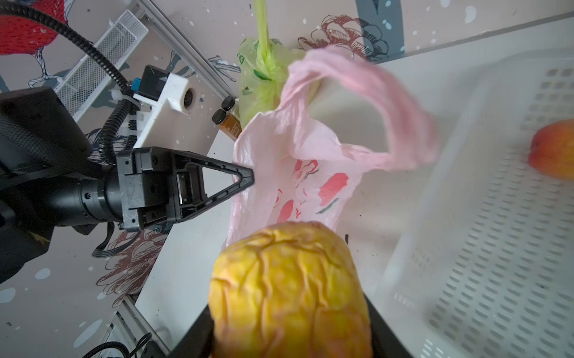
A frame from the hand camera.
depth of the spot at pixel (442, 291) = 25.6 centimetres
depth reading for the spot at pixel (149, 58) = 61.9 centimetres
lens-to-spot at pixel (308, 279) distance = 6.5 centimetres
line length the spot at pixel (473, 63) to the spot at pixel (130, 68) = 83.2 centimetres
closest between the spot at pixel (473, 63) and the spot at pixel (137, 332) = the spot at pixel (473, 63)
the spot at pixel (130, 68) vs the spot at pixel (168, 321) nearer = the spot at pixel (168, 321)
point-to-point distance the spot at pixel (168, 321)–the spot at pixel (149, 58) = 69.1 centimetres
